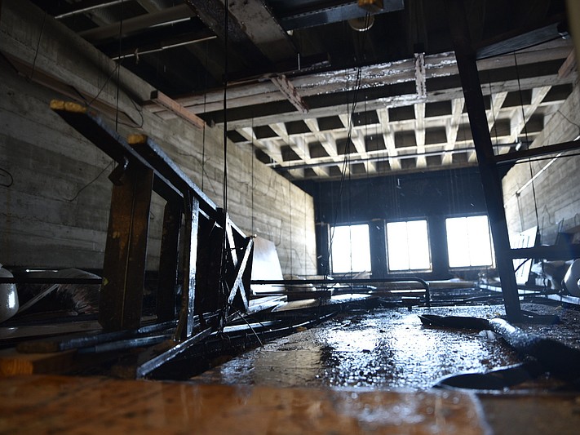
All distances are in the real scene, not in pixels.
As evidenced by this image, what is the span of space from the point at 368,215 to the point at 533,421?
12.4 m

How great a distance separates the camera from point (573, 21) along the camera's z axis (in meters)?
1.13

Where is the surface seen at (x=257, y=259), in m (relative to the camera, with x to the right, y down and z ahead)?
(-0.58, 0.74, 6.87)

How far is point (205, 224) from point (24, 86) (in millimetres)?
2547

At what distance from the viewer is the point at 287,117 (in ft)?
21.5

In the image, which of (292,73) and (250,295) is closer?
(250,295)

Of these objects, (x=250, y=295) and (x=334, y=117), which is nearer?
(x=250, y=295)

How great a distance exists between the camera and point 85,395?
1.11 meters

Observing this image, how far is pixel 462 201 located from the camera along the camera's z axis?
488 inches

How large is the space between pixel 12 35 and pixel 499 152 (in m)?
10.6

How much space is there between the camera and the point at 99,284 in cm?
376

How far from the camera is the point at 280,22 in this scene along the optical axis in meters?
4.08

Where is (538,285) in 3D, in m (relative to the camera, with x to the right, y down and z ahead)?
(4.58, 1.25, 7.28)

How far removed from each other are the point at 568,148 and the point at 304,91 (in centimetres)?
362

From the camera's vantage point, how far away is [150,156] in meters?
1.92

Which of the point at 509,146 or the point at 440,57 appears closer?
the point at 440,57

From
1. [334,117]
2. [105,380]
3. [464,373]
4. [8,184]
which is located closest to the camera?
[105,380]

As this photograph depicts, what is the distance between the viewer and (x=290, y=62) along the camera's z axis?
469 centimetres

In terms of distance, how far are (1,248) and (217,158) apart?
13.8ft

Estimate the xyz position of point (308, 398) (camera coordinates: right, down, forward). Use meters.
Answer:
(0.05, 0.50, 1.07)

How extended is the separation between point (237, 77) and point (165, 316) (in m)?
3.51

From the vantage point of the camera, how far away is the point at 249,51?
4.62 m

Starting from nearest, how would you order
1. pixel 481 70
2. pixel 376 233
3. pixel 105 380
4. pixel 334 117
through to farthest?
1. pixel 105 380
2. pixel 481 70
3. pixel 334 117
4. pixel 376 233
